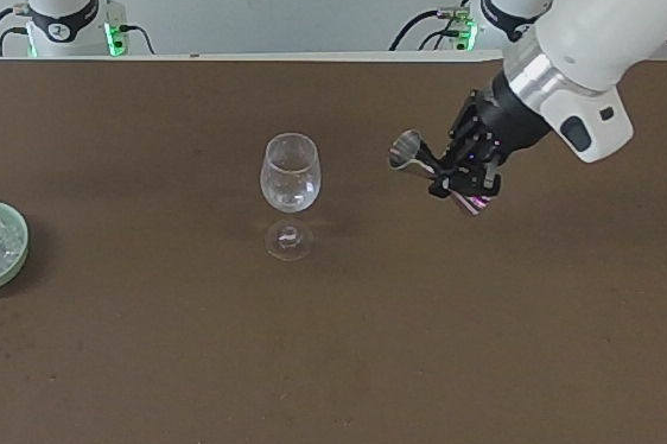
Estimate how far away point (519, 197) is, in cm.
108.8
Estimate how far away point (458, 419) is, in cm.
89.1
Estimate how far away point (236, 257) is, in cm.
101.9
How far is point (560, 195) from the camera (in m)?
1.09
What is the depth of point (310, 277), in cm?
100.2
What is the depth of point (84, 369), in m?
0.92
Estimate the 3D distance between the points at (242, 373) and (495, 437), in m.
0.32
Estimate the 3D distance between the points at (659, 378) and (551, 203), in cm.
28.0
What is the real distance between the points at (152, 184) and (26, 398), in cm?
34.9
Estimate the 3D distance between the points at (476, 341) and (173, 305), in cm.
40.2
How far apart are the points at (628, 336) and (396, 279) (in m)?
0.31
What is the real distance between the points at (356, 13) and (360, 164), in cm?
95.1
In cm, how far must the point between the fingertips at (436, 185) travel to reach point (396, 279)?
22.3
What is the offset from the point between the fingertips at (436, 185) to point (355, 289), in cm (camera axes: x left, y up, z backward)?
7.6, -13.7, -17.4
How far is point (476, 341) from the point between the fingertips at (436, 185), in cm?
25.2
